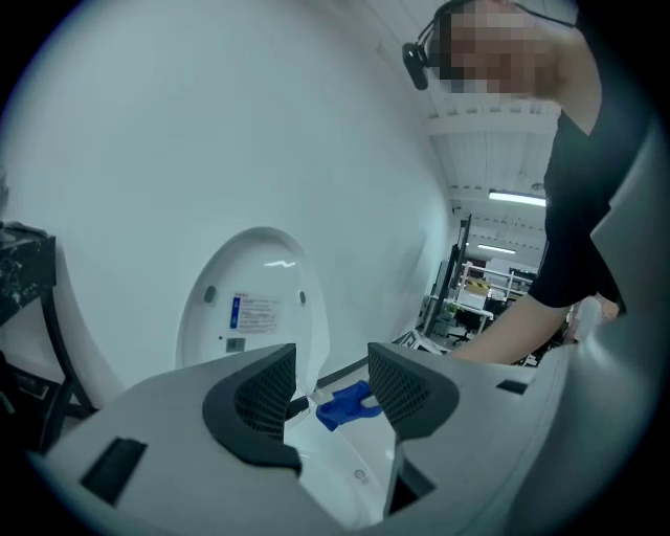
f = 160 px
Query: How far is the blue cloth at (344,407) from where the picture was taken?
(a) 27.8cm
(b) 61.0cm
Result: (a)
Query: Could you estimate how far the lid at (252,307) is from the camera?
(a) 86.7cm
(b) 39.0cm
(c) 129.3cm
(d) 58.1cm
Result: (b)
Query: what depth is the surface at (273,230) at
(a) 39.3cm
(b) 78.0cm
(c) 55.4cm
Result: (a)
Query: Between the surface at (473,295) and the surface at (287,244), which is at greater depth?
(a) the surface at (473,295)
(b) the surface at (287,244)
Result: (a)
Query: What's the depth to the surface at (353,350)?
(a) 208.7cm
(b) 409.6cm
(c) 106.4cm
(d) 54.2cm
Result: (c)
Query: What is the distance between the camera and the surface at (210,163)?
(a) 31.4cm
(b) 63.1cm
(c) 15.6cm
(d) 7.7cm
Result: (a)
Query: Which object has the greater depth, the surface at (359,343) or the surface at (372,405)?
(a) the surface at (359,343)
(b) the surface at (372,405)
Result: (a)
